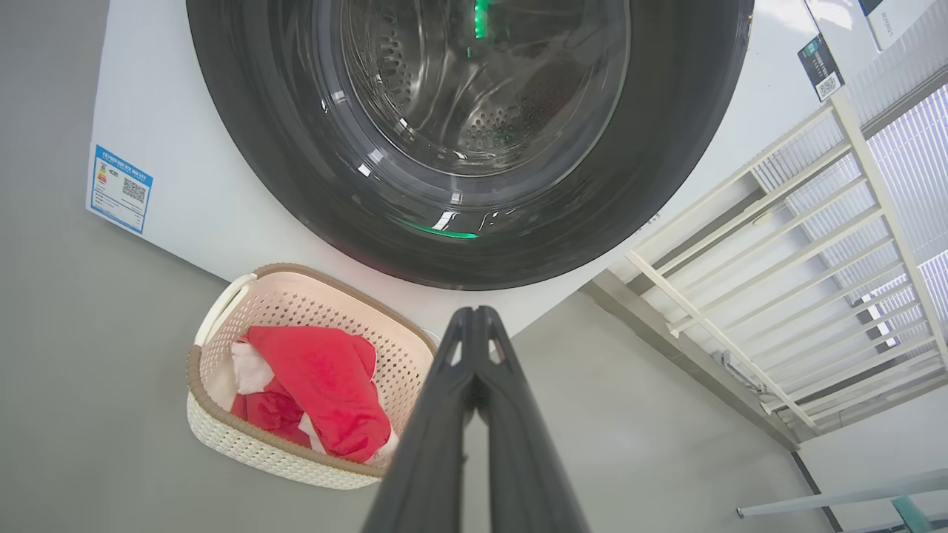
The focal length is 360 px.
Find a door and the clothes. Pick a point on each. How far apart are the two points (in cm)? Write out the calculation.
Door: at (296, 207), depth ~ 40.3 cm
Clothes: at (318, 377), depth ~ 42.0 cm
Offset in the image plane ~ 20.0 cm
Depth offset = 42.0 - 40.3 = 1.7 cm
Distance = sqrt(offset in the image plane**2 + depth offset**2) = sqrt(20.0**2 + 1.7**2) = 20.1 cm
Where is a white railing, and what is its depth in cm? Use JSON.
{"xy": [815, 281], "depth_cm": 143.7}
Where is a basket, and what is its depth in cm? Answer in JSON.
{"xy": [221, 437], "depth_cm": 33.7}
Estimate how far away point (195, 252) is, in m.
0.495
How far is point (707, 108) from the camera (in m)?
0.320
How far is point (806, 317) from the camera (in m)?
1.571
